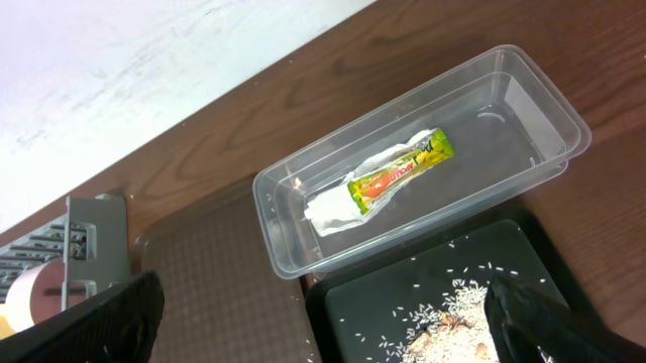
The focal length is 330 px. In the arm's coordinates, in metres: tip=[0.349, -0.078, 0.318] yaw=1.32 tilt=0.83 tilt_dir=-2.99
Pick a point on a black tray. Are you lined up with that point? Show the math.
Black tray: at (501, 238)
Where the gripper would land if lowered vertically: (431, 291)
Offset right in the picture ≈ 0.080 m
Offset up in the picture ≈ 0.058 m
Picture right, in the arm's axes = (cos(yaw), sin(yaw)) = (cos(1.32), sin(1.32)) = (0.248, 0.969)
Picture up, in the arm's axes = (-sin(yaw), cos(yaw)) = (-0.969, 0.248)
Move = offset right × picture right + offset up × picture up = 0.080 × (0.248, 0.969) + 0.058 × (-0.969, 0.248) = (-0.036, 0.092) m
Target = tip + move = (0.349, -0.078) + (-0.036, 0.092) = (0.313, 0.014) m
Length of the move = √((-0.036)² + 0.092²) = 0.099 m
Lined up (within 0.02 m)? 0.099 ≥ 0.02, so no
